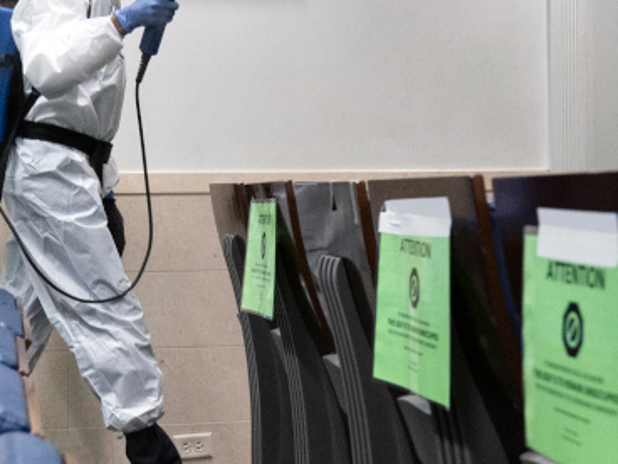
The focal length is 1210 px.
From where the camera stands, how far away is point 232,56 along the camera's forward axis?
384 centimetres

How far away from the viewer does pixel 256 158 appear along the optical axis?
3865 millimetres

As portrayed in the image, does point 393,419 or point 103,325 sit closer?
point 393,419

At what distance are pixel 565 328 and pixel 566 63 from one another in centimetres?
333

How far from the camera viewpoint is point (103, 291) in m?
3.01

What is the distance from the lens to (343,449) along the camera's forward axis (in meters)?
1.96

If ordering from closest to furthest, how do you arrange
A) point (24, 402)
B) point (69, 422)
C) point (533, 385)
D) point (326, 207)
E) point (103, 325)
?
point (533, 385)
point (24, 402)
point (326, 207)
point (103, 325)
point (69, 422)

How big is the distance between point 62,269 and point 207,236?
79 centimetres

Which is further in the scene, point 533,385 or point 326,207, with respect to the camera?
point 326,207

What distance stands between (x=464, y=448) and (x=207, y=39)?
112 inches

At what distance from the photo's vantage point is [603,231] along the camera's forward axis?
0.77m

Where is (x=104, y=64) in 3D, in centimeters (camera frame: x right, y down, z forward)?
(-51, -42, 299)

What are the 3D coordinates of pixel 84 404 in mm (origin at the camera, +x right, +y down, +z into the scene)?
(-684, 524, 3696)

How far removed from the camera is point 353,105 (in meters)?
3.93

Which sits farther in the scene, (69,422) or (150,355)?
(69,422)

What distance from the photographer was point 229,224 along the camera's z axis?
249 cm

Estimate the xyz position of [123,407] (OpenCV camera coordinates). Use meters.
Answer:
(-0.46, 0.43, 2.99)

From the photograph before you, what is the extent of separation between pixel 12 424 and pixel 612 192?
2.30ft

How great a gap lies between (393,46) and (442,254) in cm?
296

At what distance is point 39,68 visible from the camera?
2.88m

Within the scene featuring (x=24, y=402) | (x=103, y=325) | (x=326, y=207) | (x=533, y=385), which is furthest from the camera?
(x=103, y=325)

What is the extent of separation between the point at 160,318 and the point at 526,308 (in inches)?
116

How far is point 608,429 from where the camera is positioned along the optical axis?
778 mm
